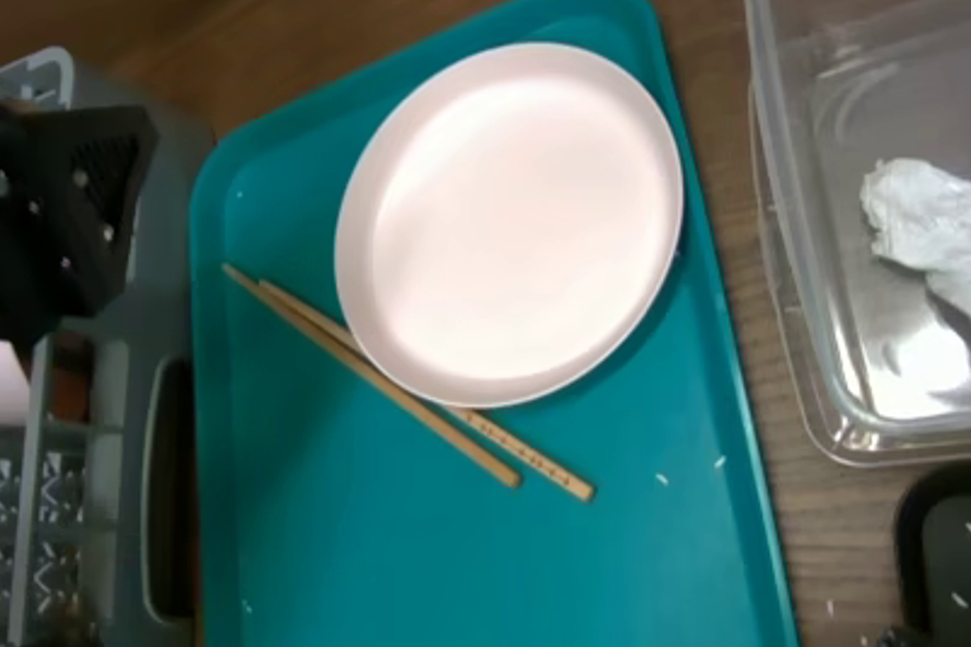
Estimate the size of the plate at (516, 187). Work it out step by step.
Real span ~ 18.3 cm
Edge pixels: (509, 47), (509, 403)
Span in the image = 403 - 47 = 356 px
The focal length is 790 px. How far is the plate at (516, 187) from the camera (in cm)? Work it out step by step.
Depth = focal length * real span / span in the image = 790 * 18.3 / 356 = 40.6 cm
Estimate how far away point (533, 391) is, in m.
0.369
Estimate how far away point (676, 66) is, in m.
0.382
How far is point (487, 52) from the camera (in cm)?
40.2
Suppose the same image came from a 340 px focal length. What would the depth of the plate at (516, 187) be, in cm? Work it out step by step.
Depth = focal length * real span / span in the image = 340 * 18.3 / 356 = 17.5 cm
